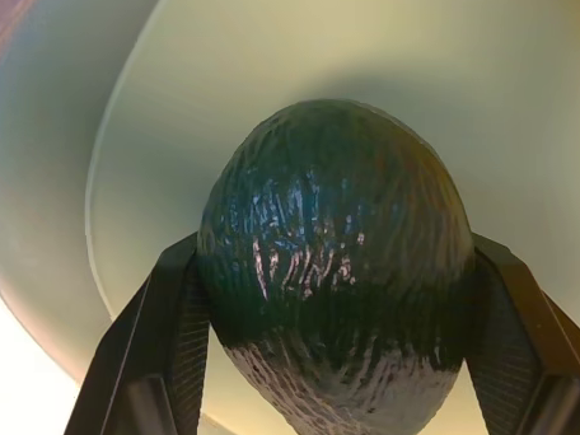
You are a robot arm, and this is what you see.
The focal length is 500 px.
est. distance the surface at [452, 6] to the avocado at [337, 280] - 0.083m
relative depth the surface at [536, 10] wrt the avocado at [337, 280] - 0.039m
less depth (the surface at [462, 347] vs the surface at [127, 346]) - the surface at [127, 346]
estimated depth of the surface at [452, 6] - 0.129m
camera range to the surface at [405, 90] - 0.134m
